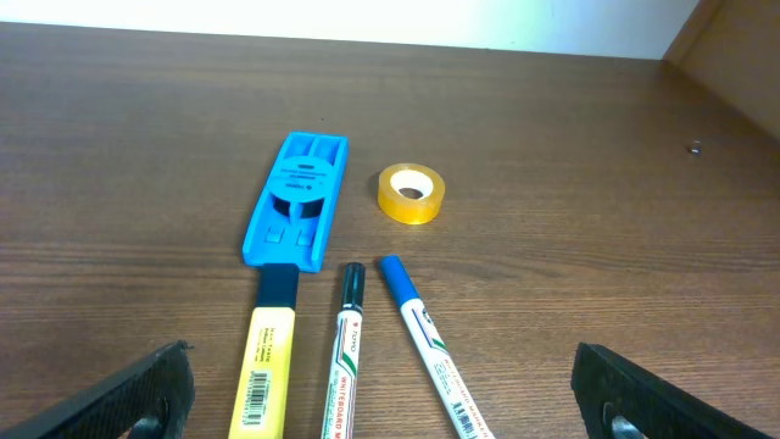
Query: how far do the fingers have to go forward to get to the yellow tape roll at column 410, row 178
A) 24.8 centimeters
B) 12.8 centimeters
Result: A
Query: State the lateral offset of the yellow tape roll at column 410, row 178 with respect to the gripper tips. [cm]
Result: right: 1.8 centimeters
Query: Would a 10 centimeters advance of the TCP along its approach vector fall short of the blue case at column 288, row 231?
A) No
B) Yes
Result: B
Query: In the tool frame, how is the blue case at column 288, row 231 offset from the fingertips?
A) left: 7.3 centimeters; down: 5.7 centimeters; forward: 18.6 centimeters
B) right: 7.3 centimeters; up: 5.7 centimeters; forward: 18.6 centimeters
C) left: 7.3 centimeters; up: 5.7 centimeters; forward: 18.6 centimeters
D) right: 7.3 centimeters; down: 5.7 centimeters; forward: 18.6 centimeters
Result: A
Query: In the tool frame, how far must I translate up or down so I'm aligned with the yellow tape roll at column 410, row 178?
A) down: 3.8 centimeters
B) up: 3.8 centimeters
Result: A
